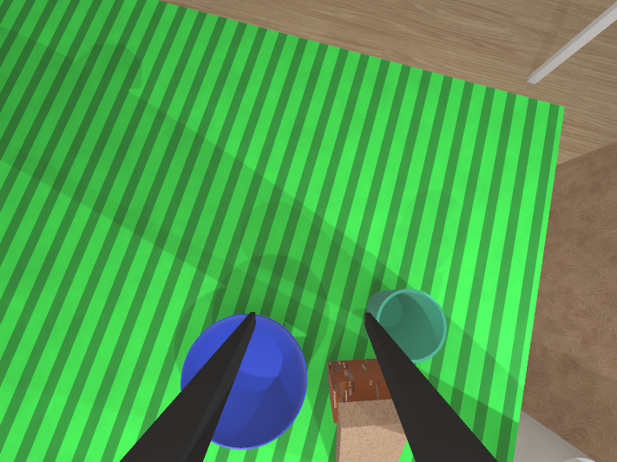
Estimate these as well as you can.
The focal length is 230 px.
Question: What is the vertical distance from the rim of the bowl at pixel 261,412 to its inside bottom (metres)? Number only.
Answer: 0.05

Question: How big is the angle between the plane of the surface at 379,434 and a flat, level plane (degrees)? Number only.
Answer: 38

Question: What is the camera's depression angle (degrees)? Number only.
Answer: 82

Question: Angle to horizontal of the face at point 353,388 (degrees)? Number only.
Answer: 0

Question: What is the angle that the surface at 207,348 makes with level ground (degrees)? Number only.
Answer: 56

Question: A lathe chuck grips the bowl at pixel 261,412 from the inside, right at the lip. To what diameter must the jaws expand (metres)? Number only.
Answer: 0.14

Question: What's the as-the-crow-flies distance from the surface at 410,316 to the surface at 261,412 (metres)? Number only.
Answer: 0.22

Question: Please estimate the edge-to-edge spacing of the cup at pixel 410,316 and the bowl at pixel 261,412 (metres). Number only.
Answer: 0.09

